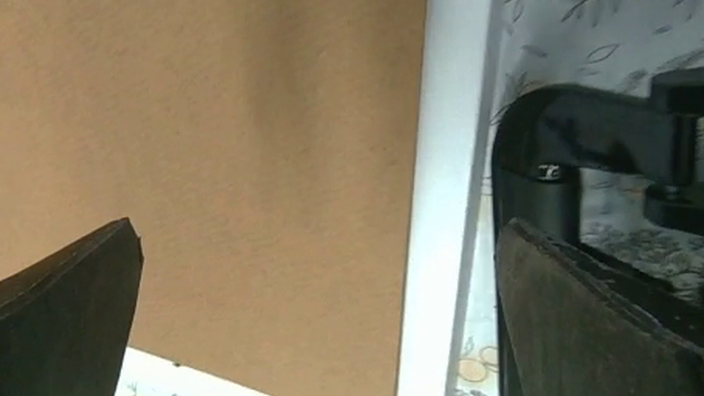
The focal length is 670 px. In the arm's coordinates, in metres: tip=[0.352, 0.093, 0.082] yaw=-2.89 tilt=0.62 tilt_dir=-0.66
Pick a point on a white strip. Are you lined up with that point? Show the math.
White strip: pixel (456, 117)
Where the gripper would land if it went straight down: (392, 149)
Offset right in the picture ~ 0.018 m
Offset up in the picture ~ 0.014 m
Picture right, in the arm's axes = (cos(yaw), sin(yaw)) = (cos(-2.89), sin(-2.89)) = (-0.969, -0.249)
Picture up, in the arm's axes = (-sin(yaw), cos(yaw)) = (0.249, -0.969)
Move = offset right * picture right + offset up * picture up = 0.018 * (-0.969, -0.249) + 0.014 * (0.249, -0.969) = (-0.014, -0.018) m
Target = tip + move = (0.352, 0.093) + (-0.014, -0.018) = (0.338, 0.075) m
Length of the move = sqrt((-0.014)**2 + (-0.018)**2) = 0.023 m
Lined up (within 0.02 m)? 0.023 >= 0.02, so no
